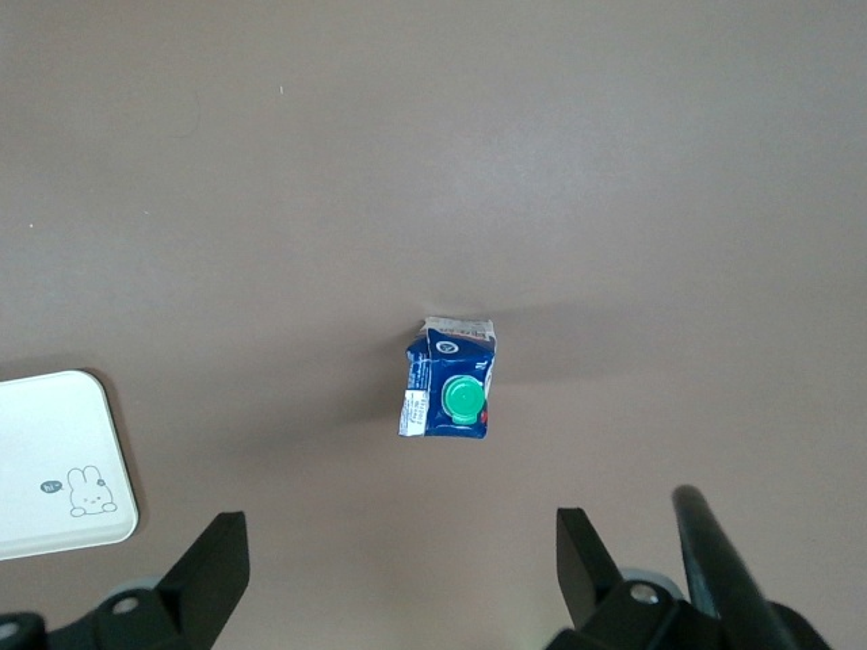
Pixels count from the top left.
> Would you mind estimating how wide the green cap seen at column 462, row 392 is? Answer in centimeters.
3.2 cm
